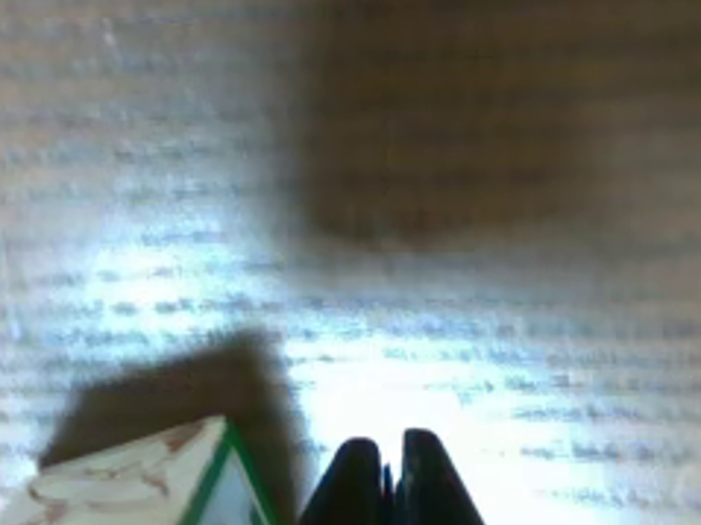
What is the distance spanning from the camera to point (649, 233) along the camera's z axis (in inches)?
4.70

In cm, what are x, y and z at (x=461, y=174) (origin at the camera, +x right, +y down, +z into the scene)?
(1.4, -1.1, 11.9)

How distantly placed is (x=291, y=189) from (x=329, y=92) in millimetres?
13

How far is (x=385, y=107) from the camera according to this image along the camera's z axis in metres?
0.118

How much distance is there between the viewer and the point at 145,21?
11.7cm

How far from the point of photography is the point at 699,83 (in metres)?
0.113

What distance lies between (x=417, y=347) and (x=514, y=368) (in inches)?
0.51

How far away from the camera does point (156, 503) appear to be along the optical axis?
115mm

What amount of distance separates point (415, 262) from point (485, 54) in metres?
0.028

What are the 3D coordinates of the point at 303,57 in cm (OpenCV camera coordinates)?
(-0.6, -2.6, 11.7)

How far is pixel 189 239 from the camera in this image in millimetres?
125

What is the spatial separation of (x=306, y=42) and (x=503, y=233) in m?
0.034

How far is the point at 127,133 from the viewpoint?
0.121m

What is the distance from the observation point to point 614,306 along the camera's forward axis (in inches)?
4.83

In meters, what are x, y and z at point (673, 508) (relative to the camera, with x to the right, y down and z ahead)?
(0.043, 0.033, 0.130)

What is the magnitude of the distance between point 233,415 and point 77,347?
2.3 centimetres

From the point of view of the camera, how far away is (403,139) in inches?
4.67

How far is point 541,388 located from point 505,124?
3.5 centimetres
